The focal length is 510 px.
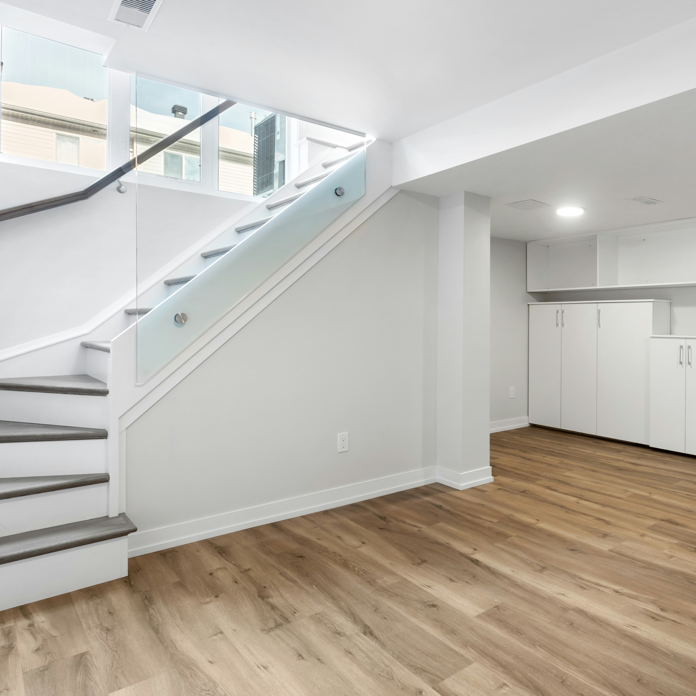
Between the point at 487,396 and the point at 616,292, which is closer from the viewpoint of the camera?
the point at 487,396

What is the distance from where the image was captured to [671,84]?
1.99 meters

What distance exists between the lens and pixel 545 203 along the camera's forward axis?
12.7ft

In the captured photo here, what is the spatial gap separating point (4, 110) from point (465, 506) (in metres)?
3.59

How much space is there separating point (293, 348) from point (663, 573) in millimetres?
2189

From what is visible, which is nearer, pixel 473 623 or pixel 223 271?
pixel 473 623

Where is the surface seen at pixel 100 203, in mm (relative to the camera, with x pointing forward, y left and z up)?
(3174, 1537, 896)

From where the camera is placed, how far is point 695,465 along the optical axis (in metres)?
4.22

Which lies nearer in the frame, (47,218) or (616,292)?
(47,218)

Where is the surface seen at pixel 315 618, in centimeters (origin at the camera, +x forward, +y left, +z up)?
(202, 13, -106)

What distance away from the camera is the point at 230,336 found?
9.14 ft

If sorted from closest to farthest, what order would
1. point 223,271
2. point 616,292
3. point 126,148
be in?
point 223,271
point 126,148
point 616,292

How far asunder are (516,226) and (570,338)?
1390 millimetres

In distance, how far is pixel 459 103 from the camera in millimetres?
2717

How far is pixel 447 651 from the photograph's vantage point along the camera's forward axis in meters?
1.81

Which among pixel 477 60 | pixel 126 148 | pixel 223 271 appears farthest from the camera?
pixel 126 148

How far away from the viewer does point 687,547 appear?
105 inches

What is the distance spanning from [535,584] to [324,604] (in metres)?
0.95

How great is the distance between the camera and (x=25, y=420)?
2.55m

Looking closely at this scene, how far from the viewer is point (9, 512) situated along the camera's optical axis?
2.15 metres

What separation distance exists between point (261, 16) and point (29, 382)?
2018 mm

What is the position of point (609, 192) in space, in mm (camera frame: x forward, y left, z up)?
(3534, -1838, 1097)

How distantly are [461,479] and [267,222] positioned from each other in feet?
7.16
